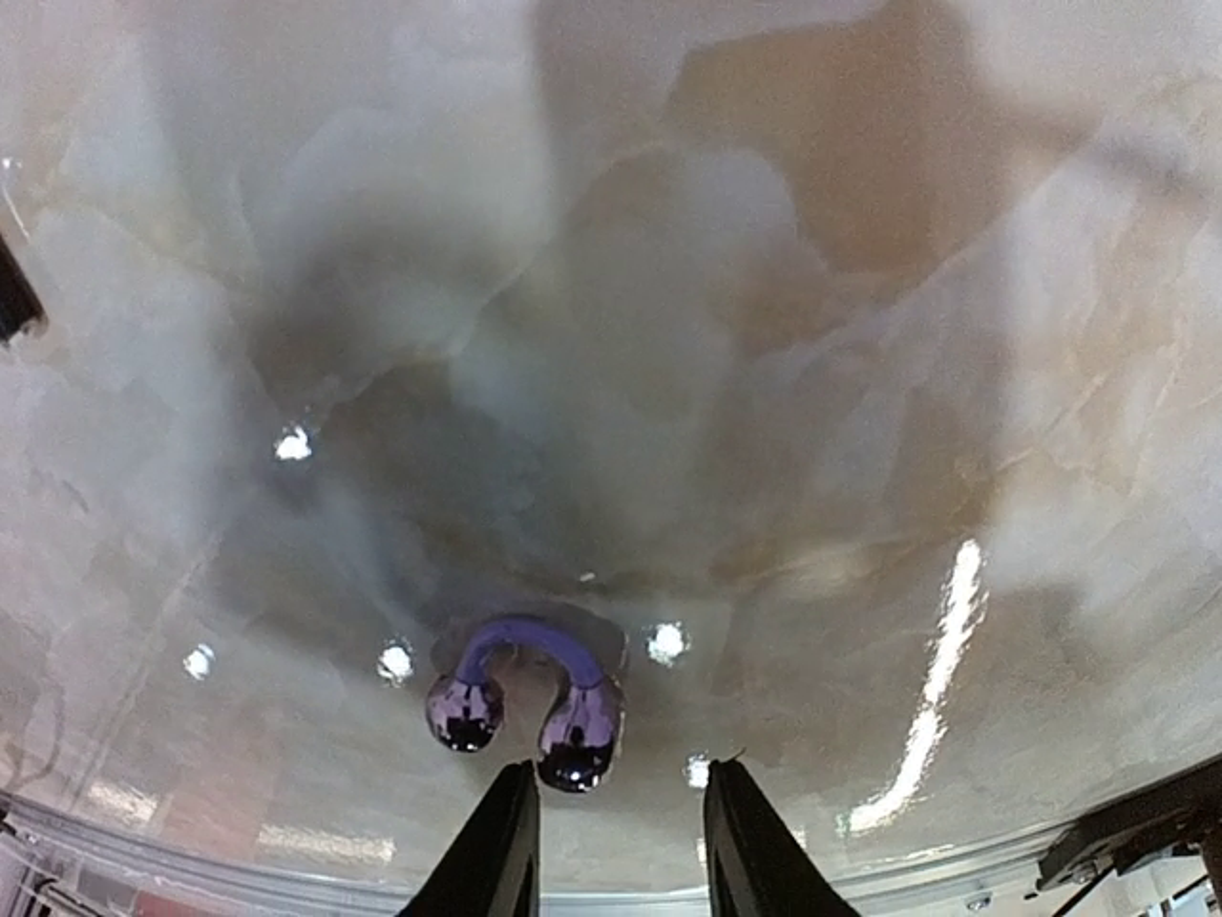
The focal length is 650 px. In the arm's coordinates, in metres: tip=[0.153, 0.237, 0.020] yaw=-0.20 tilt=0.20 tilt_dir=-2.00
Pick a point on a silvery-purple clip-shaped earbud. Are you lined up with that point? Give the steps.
Silvery-purple clip-shaped earbud: pixel (579, 736)
Going straight down, the gripper lands at: (623, 724)
Offset right in the picture ≈ -0.006 m
Offset up in the picture ≈ 0.019 m
Picture right, in the arm's axes = (cos(yaw), sin(yaw)) = (cos(-0.20), sin(-0.20)) = (0.980, -0.199)
Picture up, in the arm's axes = (-sin(yaw), cos(yaw)) = (0.199, 0.980)
Move = offset right × picture right + offset up × picture up = -0.006 × (0.980, -0.199) + 0.019 × (0.199, 0.980) = (-0.002, 0.020) m
New position = tip + move = (0.153, 0.237) + (-0.002, 0.020) = (0.151, 0.257) m
Distance to move = √((-0.002)² + 0.020²) = 0.02010 m
Lined up (within 0.02 m)? 0.02010 ≥ 0.02, so no
